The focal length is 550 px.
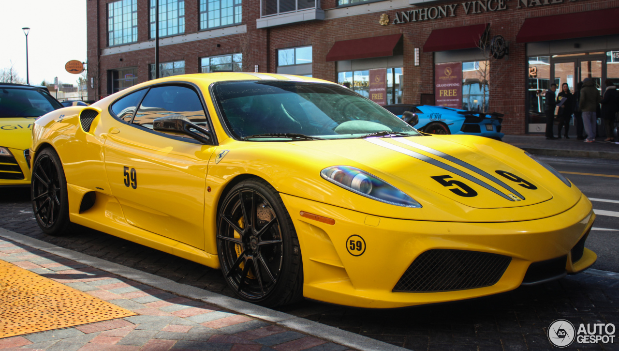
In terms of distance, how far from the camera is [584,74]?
18.2 meters

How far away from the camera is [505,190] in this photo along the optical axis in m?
2.89

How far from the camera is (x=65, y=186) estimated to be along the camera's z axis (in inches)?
183

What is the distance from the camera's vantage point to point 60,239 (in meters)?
4.84

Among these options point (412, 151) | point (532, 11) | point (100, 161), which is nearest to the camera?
point (412, 151)

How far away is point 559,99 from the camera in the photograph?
17203mm

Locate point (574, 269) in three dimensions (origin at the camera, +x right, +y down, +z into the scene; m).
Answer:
(1.39, 0.50, 2.90)

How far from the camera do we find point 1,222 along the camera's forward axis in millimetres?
5664

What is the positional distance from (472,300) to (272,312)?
0.98 m

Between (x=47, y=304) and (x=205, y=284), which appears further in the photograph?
(x=205, y=284)

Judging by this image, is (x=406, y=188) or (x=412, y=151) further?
(x=412, y=151)

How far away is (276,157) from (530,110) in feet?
61.4

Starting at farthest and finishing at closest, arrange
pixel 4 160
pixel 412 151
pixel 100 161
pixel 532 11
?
pixel 532 11 → pixel 4 160 → pixel 100 161 → pixel 412 151

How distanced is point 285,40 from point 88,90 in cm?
1982

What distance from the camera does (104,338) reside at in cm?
230

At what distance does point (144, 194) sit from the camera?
12.4 ft

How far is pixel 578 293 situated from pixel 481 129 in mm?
11062

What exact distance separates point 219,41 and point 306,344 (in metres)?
29.1

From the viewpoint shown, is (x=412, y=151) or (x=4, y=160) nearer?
(x=412, y=151)

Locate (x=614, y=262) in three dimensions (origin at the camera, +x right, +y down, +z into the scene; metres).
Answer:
(2.23, 0.63, 4.02)

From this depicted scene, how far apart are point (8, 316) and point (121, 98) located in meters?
2.34

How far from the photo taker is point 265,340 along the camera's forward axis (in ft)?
7.63

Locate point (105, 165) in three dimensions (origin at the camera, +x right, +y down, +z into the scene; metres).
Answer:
(-1.55, -0.07, 4.19)
